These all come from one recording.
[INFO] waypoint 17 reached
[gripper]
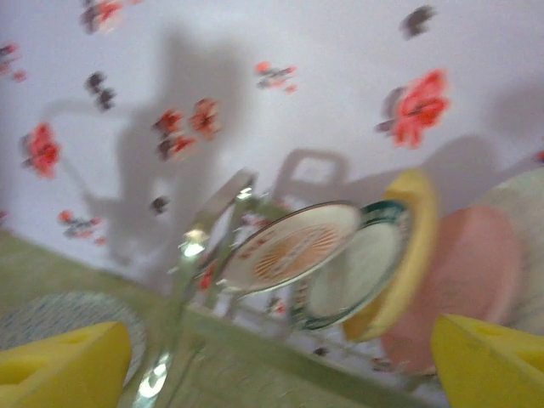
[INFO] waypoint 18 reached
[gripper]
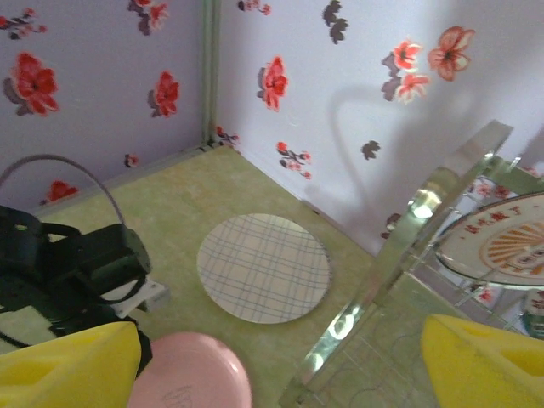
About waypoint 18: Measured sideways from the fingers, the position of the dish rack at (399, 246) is 11 centimetres to the right.
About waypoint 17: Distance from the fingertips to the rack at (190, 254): 23 centimetres.
